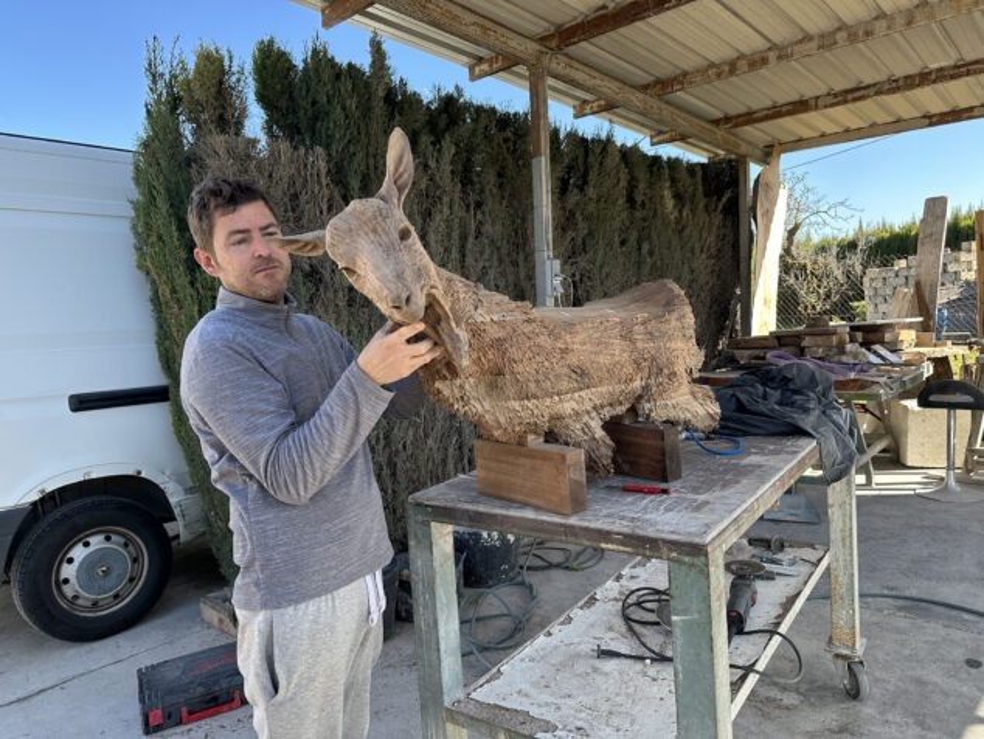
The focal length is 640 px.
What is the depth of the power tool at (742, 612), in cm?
211.3
